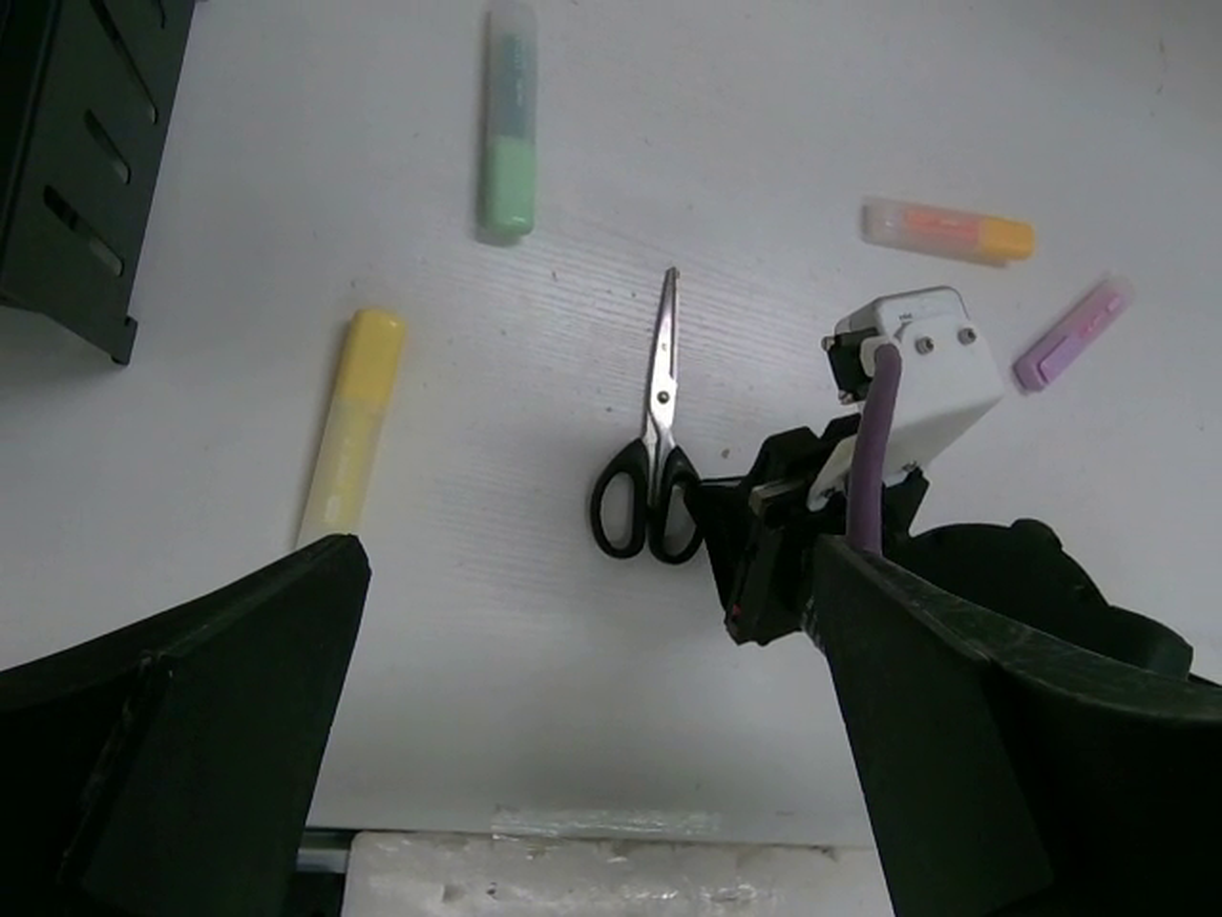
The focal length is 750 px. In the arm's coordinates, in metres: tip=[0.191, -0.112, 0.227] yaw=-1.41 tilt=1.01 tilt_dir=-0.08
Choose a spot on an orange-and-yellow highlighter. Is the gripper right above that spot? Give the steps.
Orange-and-yellow highlighter: at (949, 230)
Spot straight below the gripper: (446, 538)
Error right in the picture ≈ 0.297 m
Error up in the picture ≈ 0.182 m
Picture right, in the arm's axes = (cos(yaw), sin(yaw)) = (cos(-1.41), sin(-1.41)) = (0.160, -0.987)
Picture up, in the arm's axes = (-sin(yaw), cos(yaw)) = (0.987, 0.160)
Move = error right × picture right + error up × picture up = 0.297 × (0.160, -0.987) + 0.182 × (0.987, 0.160) = (0.227, -0.264) m
Target = tip + move = (0.191, -0.112) + (0.227, -0.264) = (0.418, -0.376) m
Distance to move = √(0.227² + (-0.264)²) = 0.348 m
Lined up (within 0.02 m)? 0.348 ≥ 0.02, so no
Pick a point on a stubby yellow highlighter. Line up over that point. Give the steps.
Stubby yellow highlighter: at (354, 421)
Spot straight below the gripper: (446, 538)
Error right in the picture ≈ -0.042 m
Error up in the picture ≈ 0.052 m
Picture right, in the arm's axes = (cos(yaw), sin(yaw)) = (cos(-1.41), sin(-1.41)) = (0.160, -0.987)
Picture up, in the arm's axes = (-sin(yaw), cos(yaw)) = (0.987, 0.160)
Move = error right × picture right + error up × picture up = -0.042 × (0.160, -0.987) + 0.052 × (0.987, 0.160) = (0.045, 0.050) m
Target = tip + move = (0.191, -0.112) + (0.045, 0.050) = (0.236, -0.062) m
Distance to move = √(0.045² + 0.050²) = 0.067 m
Lined up before moving (within 0.02 m)? 0.067 ≥ 0.02, so no
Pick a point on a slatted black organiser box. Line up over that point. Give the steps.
Slatted black organiser box: at (77, 172)
Spot straight below the gripper: (446, 538)
Error right in the picture ≈ -0.126 m
Error up in the picture ≈ 0.116 m
Picture right, in the arm's axes = (cos(yaw), sin(yaw)) = (cos(-1.41), sin(-1.41)) = (0.160, -0.987)
Picture up, in the arm's axes = (-sin(yaw), cos(yaw)) = (0.987, 0.160)
Move = error right × picture right + error up × picture up = -0.126 × (0.160, -0.987) + 0.116 × (0.987, 0.160) = (0.094, 0.143) m
Target = tip + move = (0.191, -0.112) + (0.094, 0.143) = (0.285, 0.031) m
Distance to move = √(0.094² + 0.143²) = 0.171 m
Lined up before moving (within 0.02 m)? 0.171 ≥ 0.02, so no
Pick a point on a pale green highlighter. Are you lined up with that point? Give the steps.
Pale green highlighter: at (506, 134)
Spot straight below the gripper: (446, 538)
Error right in the picture ≈ 0.025 m
Error up in the picture ≈ 0.193 m
Picture right, in the arm's axes = (cos(yaw), sin(yaw)) = (cos(-1.41), sin(-1.41)) = (0.160, -0.987)
Picture up, in the arm's axes = (-sin(yaw), cos(yaw)) = (0.987, 0.160)
Move = error right × picture right + error up × picture up = 0.025 × (0.160, -0.987) + 0.193 × (0.987, 0.160) = (0.194, 0.006) m
Target = tip + move = (0.191, -0.112) + (0.194, 0.006) = (0.385, -0.106) m
Distance to move = √(0.194² + 0.006²) = 0.194 m
Lined up (within 0.02 m)? 0.194 ≥ 0.02, so no
